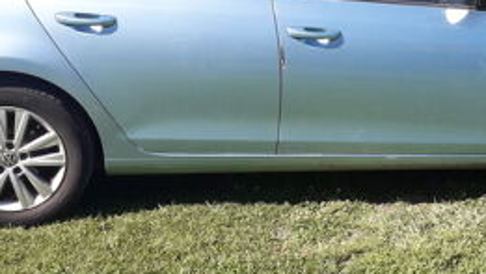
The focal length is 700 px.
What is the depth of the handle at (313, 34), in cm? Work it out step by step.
Edge pixels: (286, 32), (340, 35)
Physical span ≈ 21.6 cm
Apparent span = sqrt((340 - 286)^2 + (35 - 32)^2) = 54 px
Distance from the camera = focal length * physical span / apparent span = 700 * 21.6 / 54 = 280.0 cm
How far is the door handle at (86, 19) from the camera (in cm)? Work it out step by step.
Edge pixels: (55, 20), (117, 21)
Physical span ≈ 23.7 cm
Apparent span = sqrt((117 - 55)^2 + (21 - 20)^2) = 62 px
Distance from the camera = focal length * physical span / apparent span = 700 * 23.7 / 62 = 267.6 cm
